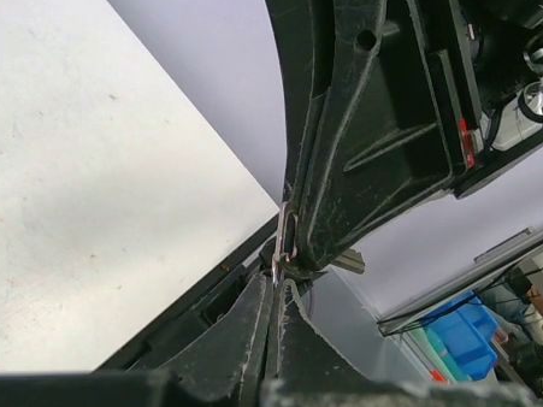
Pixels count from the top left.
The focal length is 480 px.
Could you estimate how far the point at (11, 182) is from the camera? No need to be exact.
57 centimeters.
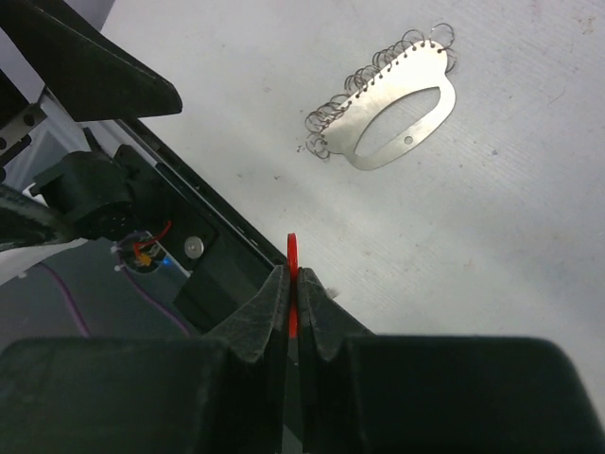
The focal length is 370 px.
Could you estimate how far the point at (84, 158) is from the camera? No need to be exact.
38 centimeters.
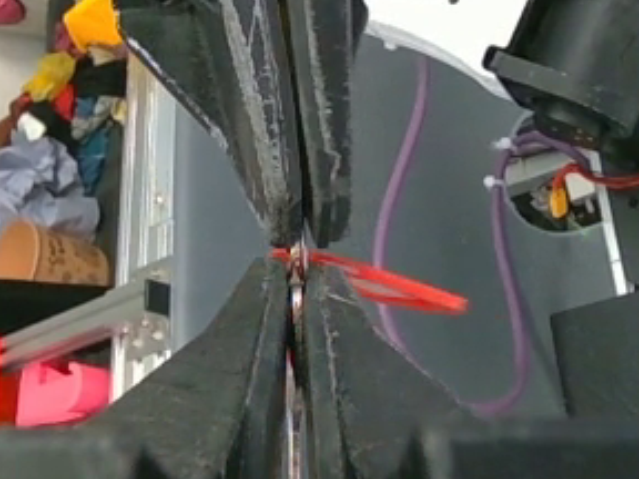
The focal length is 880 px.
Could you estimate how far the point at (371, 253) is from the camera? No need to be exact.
65 centimeters.
